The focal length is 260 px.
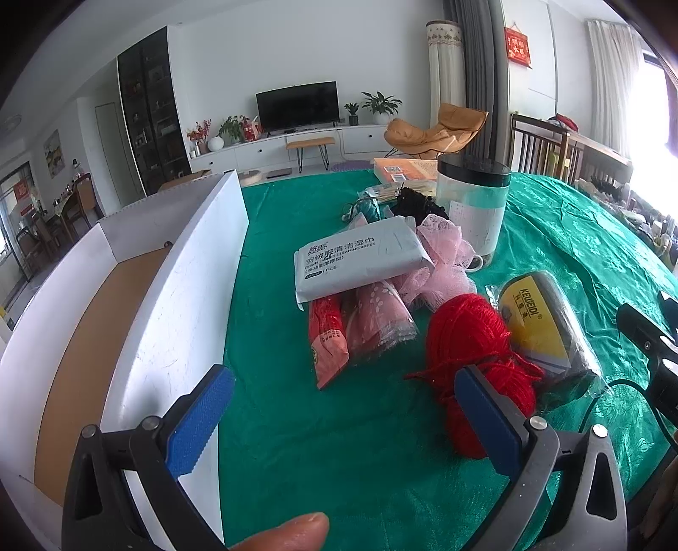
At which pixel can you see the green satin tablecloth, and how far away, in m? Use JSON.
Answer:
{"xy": [296, 424], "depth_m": 0.169}

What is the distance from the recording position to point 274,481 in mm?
136

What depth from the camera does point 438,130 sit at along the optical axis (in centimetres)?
171.5

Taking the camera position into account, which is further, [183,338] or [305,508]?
[183,338]

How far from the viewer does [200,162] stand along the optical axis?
246.4cm

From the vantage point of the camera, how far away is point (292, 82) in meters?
2.121

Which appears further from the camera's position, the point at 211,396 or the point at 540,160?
the point at 540,160

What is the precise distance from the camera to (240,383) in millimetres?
197

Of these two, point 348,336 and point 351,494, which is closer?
point 351,494

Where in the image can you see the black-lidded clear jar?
[472, 204]

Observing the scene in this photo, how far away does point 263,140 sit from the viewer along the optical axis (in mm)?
2403

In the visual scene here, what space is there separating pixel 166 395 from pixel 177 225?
359mm

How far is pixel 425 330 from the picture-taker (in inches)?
8.71

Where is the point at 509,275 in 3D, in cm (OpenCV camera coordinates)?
(20.0, -1.9, 26.6)

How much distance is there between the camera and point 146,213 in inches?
13.71

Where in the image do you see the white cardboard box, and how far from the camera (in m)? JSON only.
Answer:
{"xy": [177, 305], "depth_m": 0.153}

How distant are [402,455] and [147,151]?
12.374 feet

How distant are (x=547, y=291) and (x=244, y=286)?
31.0 centimetres

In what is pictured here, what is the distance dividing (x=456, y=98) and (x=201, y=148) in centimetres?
292.3

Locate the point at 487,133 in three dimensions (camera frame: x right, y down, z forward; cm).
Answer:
(145.1, -157.9, 196.1)

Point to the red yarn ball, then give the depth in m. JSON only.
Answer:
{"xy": [465, 335], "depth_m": 0.156}
